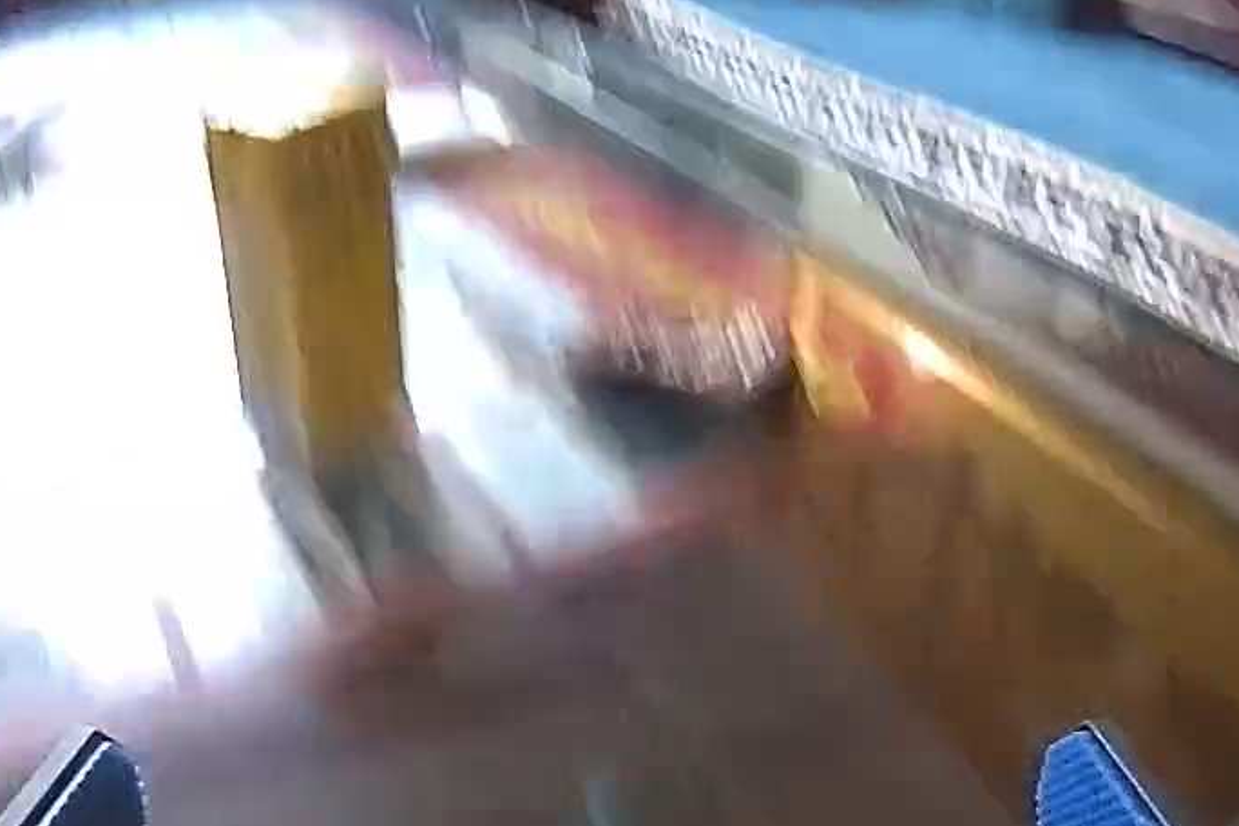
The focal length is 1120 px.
Tell me the width of the yellow box in the real world. A rough figure will do. Reply in plain English.
Answer:
Just about 5 cm.
Looking at this photo, what's the depth of the yellow box? A rough figure will do. Reply in plain English.
Answer:
Its depth is about 31 cm.
